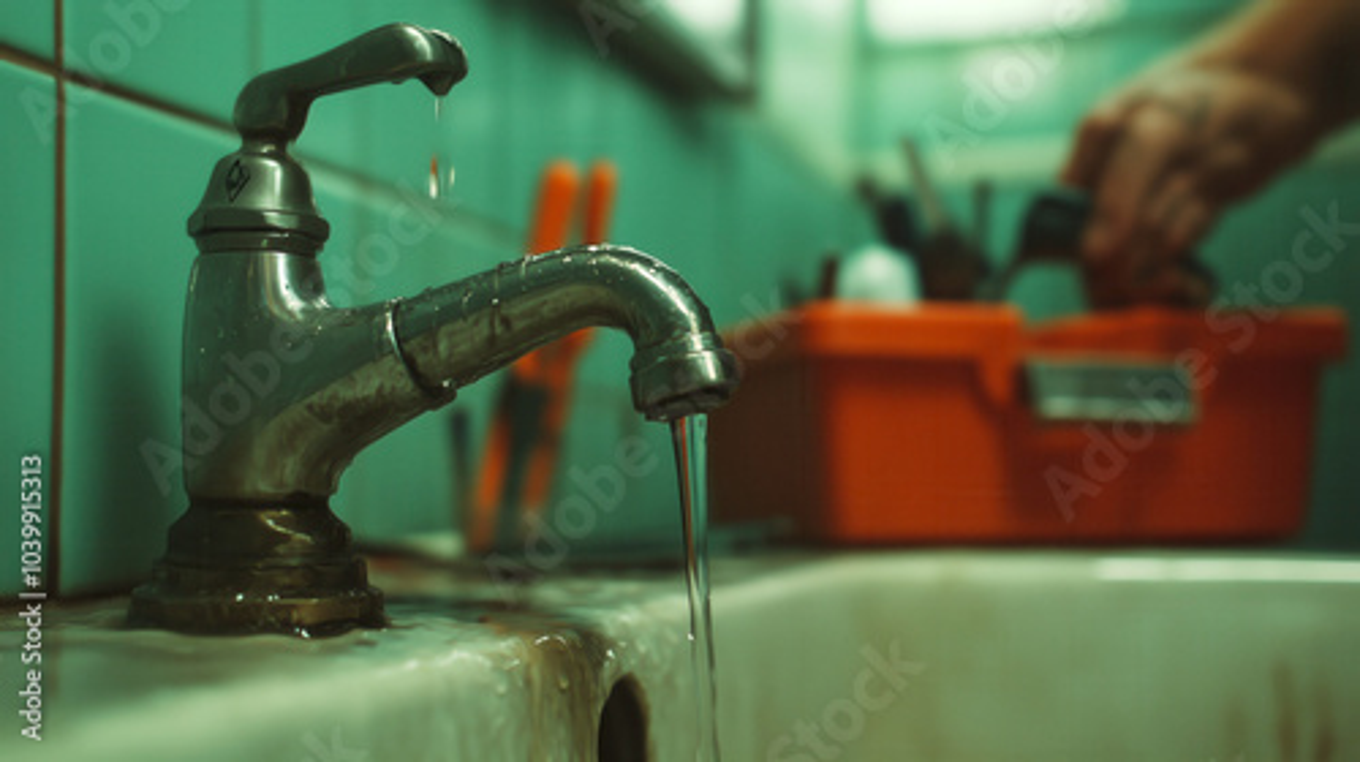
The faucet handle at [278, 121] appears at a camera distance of 49 centimeters.
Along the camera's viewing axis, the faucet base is 48 centimeters out.
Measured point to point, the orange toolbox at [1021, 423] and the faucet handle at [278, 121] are 48 centimeters apart.
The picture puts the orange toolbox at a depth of 88 centimeters.
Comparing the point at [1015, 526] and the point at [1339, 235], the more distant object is the point at [1339, 235].
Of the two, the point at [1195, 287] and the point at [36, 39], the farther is the point at [1195, 287].
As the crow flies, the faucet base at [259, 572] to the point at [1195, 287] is 60 centimeters.
